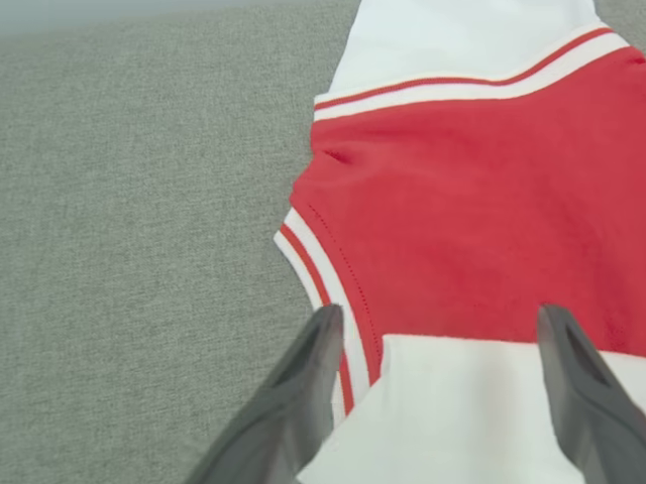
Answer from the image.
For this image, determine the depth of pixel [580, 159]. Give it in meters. I'd estimate 0.184 m.
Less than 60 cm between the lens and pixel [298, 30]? yes
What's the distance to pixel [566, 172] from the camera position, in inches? 7.2 in from the camera.
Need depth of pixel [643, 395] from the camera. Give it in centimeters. 11.8 cm, roughly.
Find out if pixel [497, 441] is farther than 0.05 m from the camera yes
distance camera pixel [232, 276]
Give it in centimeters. The depth is 19.8 cm.
